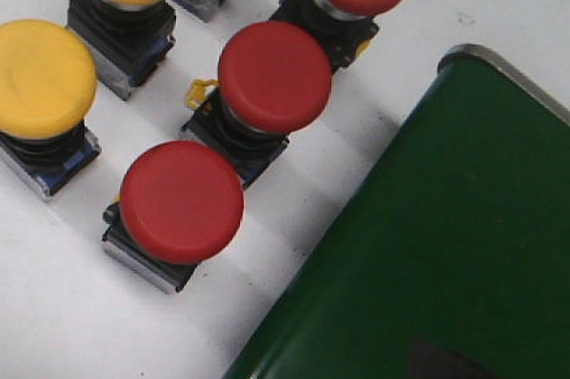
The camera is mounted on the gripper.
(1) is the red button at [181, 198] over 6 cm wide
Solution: Nope.
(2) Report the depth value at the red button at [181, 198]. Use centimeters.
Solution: ~19.2 cm.
